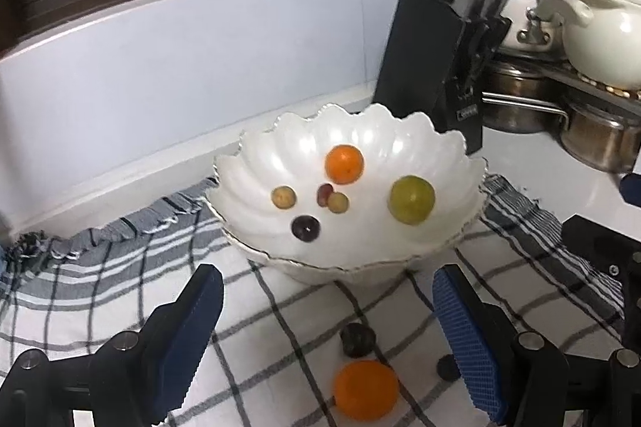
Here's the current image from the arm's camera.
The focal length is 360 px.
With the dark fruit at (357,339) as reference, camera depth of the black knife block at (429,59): farther.
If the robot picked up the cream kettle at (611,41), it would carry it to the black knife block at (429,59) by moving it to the left in the frame.
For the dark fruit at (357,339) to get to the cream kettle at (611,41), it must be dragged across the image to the right.
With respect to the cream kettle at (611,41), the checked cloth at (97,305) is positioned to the left in the frame.
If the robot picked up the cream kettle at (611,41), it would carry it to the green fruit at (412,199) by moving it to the left in the frame.
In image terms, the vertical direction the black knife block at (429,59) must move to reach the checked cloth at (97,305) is down.
